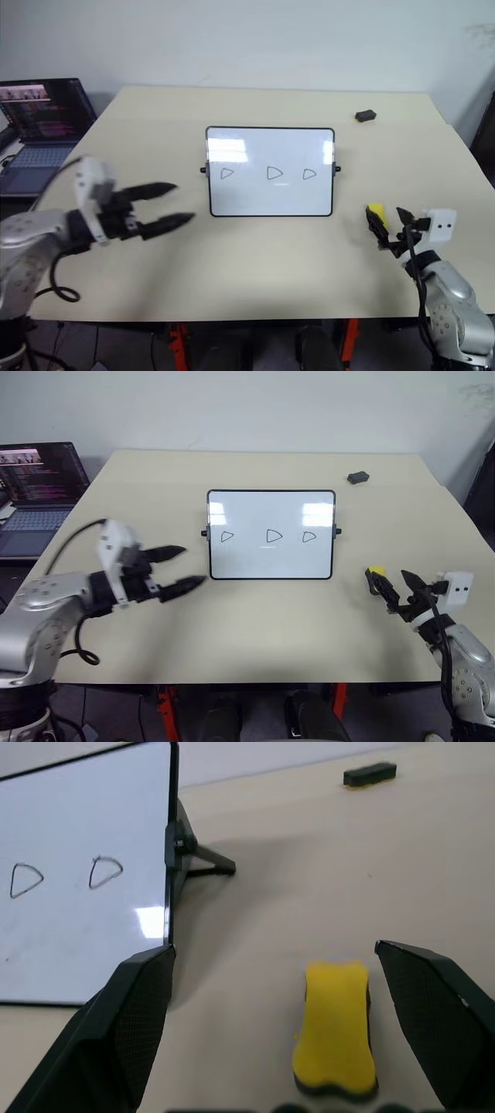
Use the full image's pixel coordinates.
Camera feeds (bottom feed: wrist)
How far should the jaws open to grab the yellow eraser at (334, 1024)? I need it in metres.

I'd put it at 0.03 m.

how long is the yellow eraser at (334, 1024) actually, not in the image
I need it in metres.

0.07 m end to end.

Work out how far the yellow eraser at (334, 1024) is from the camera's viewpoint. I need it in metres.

Estimated at 0.14 m.

